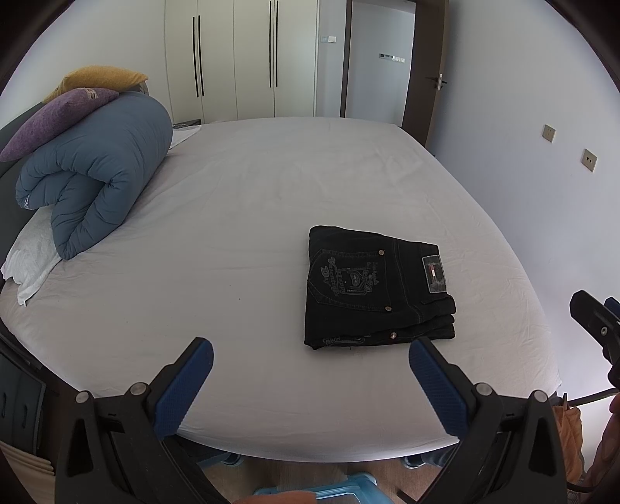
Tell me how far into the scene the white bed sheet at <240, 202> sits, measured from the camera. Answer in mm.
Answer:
around 593 millimetres
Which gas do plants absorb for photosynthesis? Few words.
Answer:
Carbon dioxide
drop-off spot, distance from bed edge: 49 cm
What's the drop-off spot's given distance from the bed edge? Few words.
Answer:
49 cm
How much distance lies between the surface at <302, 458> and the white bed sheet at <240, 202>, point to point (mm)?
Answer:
around 574 millimetres
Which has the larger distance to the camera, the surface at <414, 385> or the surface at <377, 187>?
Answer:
the surface at <377, 187>
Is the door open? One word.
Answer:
Yes
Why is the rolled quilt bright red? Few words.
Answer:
It isn't red; it's blue-gray.
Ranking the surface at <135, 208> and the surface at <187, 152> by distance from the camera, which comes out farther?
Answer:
the surface at <187, 152>
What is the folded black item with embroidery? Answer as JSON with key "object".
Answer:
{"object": "jeans"}
